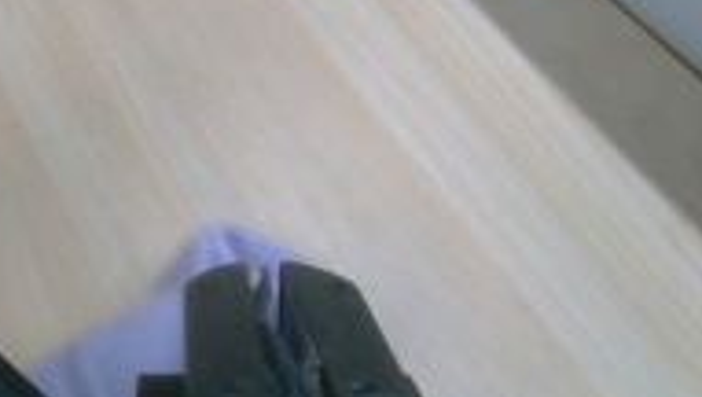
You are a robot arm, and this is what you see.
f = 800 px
The spot at (130, 362) sits 17cm from the camera.
Along the camera's viewing axis, the spot at (556, 189) is 20cm out.
From the camera's viewpoint, the farther of the spot at (376, 97) and the spot at (163, 332) is the spot at (376, 97).
The 3D distance between the spot at (215, 16) and the spot at (207, 90) comes to 3cm.
The 3D distance between the spot at (163, 332) and the spot at (556, 189) comes to 10cm.
Of the spot at (215, 16) and the spot at (64, 181), the more distant from the viewpoint is the spot at (215, 16).
The camera is separated from the spot at (207, 90) by 21cm.
